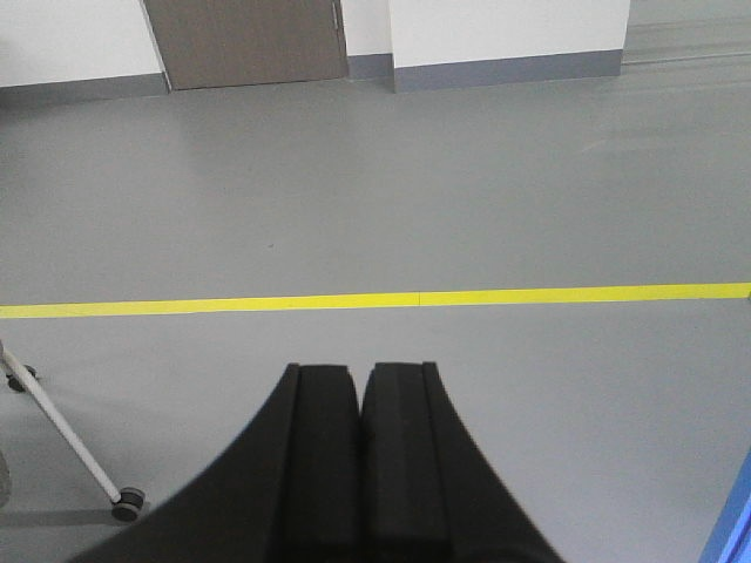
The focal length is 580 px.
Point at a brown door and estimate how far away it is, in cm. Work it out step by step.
Pixel: (248, 41)
Edges: (157, 45), (345, 45)
Size in pixels = 345 - 157 = 188 px
Physical size ~ 93.8 cm
Distance = focal length * physical size / size in pixels = 580 * 93.8 / 188 = 289.4 cm
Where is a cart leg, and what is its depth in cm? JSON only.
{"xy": [66, 434], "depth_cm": 99.8}
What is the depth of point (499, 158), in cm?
205.1
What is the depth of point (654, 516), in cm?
98.2
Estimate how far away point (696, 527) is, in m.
0.959
